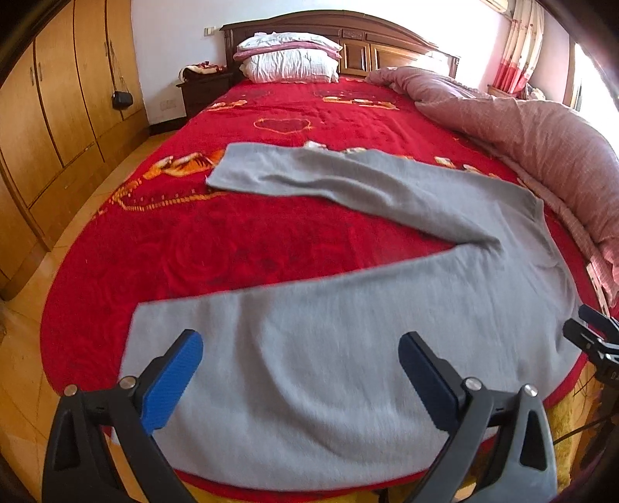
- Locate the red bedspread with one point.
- (231, 240)
